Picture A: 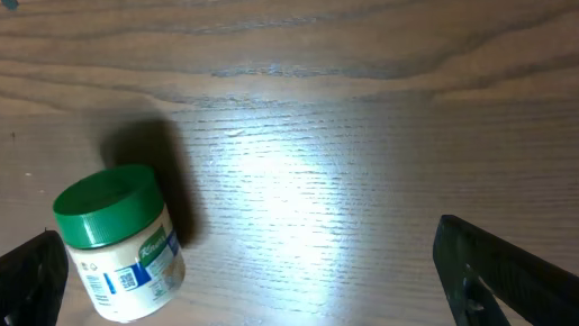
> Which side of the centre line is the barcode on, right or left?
left
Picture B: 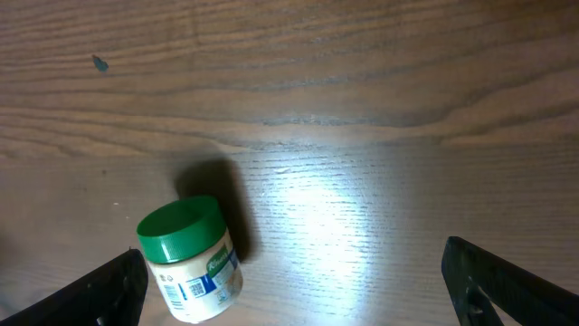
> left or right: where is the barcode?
left
